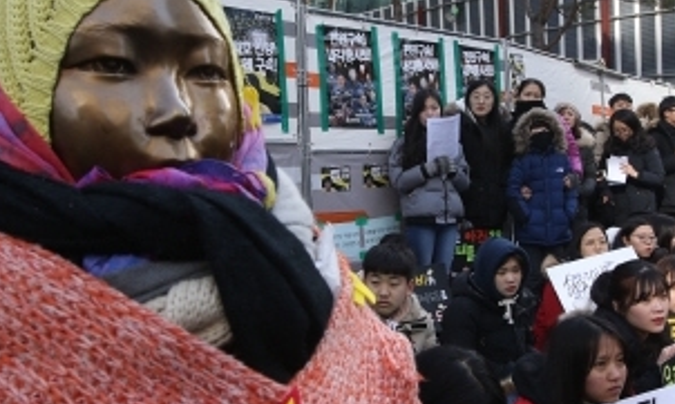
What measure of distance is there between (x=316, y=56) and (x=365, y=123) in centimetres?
69

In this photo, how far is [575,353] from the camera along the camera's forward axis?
10.8ft

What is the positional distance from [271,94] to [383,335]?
210 inches

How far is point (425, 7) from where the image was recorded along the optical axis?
31.4m

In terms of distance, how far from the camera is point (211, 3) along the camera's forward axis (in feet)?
3.64

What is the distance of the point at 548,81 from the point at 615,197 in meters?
2.39

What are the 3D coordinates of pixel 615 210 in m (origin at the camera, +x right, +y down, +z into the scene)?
(2.52, 0.08, 7.84)

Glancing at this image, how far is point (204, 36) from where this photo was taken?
3.51ft

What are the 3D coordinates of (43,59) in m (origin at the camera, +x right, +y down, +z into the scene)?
(-0.32, -0.16, 1.02)

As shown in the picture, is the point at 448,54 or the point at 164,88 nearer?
the point at 164,88

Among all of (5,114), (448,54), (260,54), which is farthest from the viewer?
(448,54)

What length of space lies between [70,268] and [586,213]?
294 inches

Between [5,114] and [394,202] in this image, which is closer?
[5,114]

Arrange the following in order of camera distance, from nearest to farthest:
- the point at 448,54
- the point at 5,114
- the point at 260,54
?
the point at 5,114 < the point at 260,54 < the point at 448,54

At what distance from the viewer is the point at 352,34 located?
22.9 feet

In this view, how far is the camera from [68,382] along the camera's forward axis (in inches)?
34.2

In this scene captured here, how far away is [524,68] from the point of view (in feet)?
29.5

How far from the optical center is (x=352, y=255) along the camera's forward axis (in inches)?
278

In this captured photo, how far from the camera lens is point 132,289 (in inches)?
35.5

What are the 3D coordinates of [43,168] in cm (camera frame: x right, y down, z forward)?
(-31, -3, 96)

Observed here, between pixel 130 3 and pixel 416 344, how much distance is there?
12.9ft

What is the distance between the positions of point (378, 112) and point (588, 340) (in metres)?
4.12

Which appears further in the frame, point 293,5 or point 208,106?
point 293,5
